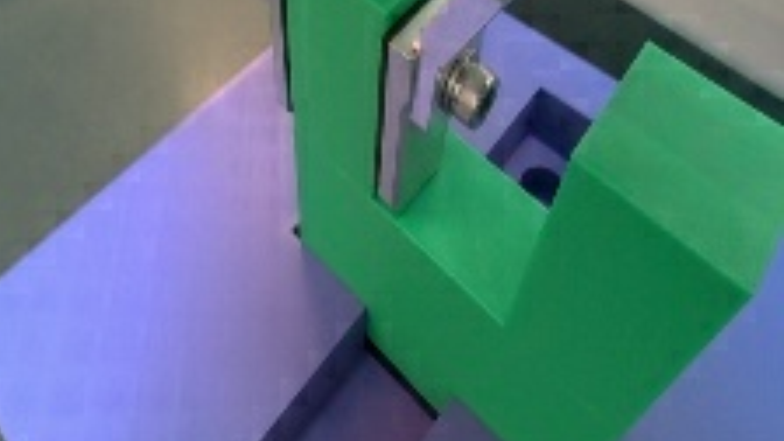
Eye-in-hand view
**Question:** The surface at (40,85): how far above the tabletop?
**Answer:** Approx. 0.0 in.

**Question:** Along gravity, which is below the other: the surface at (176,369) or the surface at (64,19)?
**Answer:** The surface at (64,19).

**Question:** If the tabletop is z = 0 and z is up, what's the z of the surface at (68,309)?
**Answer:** Approx. 2.1 in.

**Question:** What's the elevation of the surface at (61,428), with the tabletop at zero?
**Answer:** Approx. 2.1 in.

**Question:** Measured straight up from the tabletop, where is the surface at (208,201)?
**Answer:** Approx. 2.1 in.

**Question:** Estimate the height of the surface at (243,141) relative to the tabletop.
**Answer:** Approx. 2.1 in.

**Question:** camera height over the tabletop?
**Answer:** Approx. 8.0 in.

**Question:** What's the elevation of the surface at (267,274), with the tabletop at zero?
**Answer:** Approx. 2.1 in.

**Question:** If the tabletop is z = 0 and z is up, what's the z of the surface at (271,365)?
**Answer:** Approx. 2.1 in.

